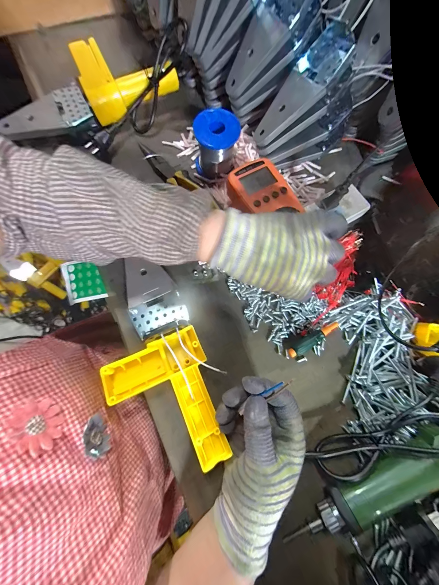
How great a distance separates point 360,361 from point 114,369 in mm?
319

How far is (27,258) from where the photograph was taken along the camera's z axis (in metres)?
0.879

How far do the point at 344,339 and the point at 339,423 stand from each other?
0.106m

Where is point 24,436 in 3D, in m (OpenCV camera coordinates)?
(-0.138, 0.101, 0.145)

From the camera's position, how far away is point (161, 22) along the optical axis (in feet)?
0.932

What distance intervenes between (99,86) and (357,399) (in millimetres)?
552

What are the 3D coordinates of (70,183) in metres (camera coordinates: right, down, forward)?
(-0.125, -0.091, 0.172)

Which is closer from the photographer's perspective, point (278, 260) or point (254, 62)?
point (278, 260)

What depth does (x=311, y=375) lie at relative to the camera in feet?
0.903

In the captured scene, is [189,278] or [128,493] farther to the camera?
[189,278]

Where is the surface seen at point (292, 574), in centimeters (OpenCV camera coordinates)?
(8.1, 31.3, 22.8)

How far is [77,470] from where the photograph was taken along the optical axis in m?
0.165

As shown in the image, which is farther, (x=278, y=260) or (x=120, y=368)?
(x=120, y=368)

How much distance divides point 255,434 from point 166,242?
0.189 meters

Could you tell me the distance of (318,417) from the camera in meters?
0.261

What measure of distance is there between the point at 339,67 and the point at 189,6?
0.632 ft

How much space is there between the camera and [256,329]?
11.07 inches

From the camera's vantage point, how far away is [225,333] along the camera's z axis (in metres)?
0.279

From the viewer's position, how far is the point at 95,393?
215 millimetres

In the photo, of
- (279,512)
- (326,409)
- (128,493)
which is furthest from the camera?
(326,409)

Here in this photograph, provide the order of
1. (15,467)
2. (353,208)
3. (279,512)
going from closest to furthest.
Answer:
(15,467) → (279,512) → (353,208)

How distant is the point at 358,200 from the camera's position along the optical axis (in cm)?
29.6

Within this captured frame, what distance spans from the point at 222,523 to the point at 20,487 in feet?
0.566
